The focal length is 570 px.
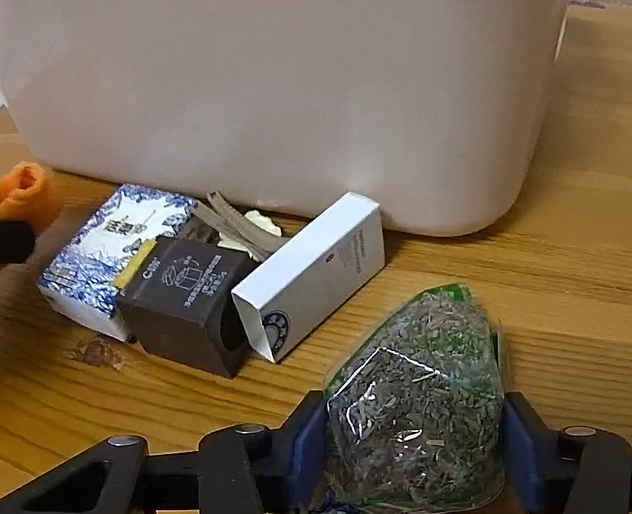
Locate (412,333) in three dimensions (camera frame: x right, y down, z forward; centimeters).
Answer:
(2.3, 1.8, 13.7)

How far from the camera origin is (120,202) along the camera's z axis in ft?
0.802

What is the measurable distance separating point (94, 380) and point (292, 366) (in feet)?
0.258

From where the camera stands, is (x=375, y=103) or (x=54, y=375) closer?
(x=375, y=103)

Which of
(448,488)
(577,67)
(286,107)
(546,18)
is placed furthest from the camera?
(577,67)

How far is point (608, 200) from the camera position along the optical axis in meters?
0.231

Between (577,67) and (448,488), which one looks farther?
(577,67)

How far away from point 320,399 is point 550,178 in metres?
0.174

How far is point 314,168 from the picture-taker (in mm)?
212

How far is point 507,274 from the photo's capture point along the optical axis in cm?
21.1

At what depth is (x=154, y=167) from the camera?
25.2 cm

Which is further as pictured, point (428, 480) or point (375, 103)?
point (375, 103)

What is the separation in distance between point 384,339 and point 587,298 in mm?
103

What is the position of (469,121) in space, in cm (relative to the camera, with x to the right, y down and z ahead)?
(4.8, -4.4, 17.5)

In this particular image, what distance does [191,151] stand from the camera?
0.232 m

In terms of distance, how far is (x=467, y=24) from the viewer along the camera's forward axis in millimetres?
147

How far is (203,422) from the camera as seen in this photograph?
188mm

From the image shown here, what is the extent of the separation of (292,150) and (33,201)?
0.122 meters

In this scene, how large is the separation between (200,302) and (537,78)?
134mm

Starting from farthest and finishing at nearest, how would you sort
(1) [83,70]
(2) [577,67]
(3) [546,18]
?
(2) [577,67]
(1) [83,70]
(3) [546,18]

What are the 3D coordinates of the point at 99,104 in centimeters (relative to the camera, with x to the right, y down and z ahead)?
(-9.6, -6.5, 23.2)

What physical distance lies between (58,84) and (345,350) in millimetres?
173

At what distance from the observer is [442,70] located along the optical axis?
16.0cm
